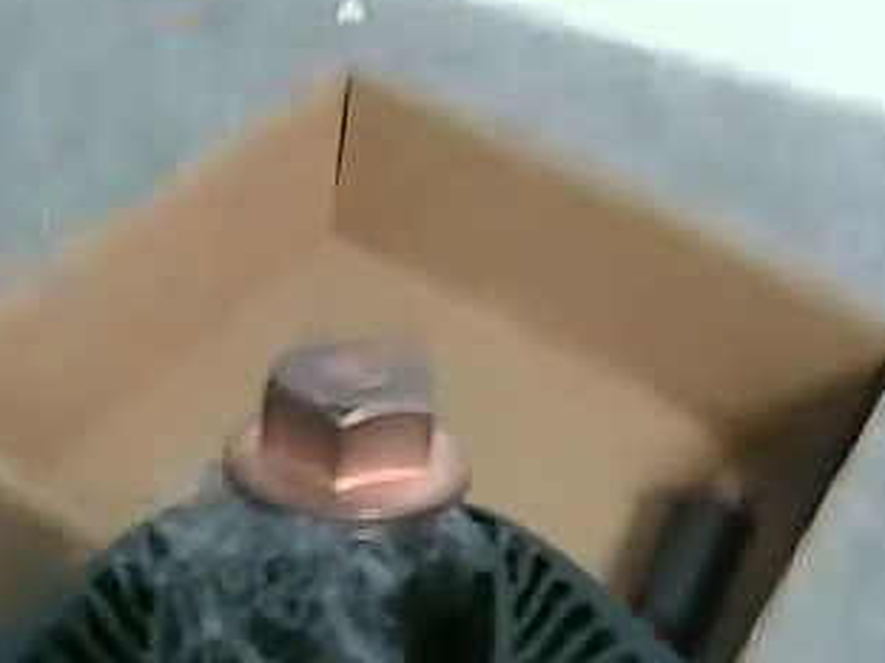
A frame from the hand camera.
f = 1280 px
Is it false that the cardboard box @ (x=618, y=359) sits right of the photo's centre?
no
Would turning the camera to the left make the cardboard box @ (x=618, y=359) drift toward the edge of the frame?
yes
